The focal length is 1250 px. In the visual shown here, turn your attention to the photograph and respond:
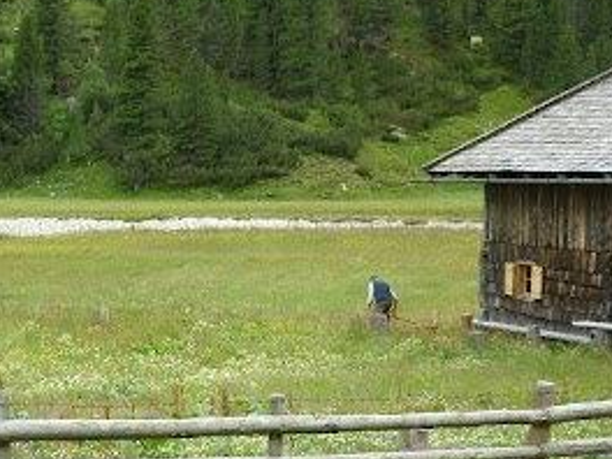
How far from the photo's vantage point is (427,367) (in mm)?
25329

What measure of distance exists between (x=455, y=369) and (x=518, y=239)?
9.37 meters

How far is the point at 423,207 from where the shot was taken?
3105 inches

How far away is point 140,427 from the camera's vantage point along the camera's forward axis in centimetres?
1162

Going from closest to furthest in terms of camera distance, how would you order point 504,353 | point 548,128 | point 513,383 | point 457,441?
point 457,441
point 513,383
point 504,353
point 548,128

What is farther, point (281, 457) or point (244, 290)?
point (244, 290)

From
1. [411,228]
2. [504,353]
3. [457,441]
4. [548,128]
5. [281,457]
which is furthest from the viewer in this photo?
[411,228]

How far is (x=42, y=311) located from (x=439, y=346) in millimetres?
10604

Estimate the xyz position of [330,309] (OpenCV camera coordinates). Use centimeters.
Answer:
(69, 229, 3575)

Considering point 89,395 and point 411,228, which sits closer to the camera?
point 89,395

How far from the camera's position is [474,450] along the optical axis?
13.0 metres

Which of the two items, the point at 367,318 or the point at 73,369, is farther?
the point at 367,318

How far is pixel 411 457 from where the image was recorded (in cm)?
1275

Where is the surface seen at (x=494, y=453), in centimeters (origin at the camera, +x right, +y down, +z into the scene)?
(196, 233, 1308)

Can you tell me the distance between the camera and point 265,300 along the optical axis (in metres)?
37.8

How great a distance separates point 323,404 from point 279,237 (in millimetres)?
38897

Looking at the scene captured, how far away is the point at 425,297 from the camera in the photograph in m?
40.3

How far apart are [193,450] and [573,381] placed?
36.3 ft

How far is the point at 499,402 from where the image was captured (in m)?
20.1

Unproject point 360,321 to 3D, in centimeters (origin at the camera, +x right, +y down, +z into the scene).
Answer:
(137, 233, 3179)

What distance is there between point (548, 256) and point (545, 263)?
0.19 m

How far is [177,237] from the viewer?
2231 inches

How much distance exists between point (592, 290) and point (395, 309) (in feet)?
17.3
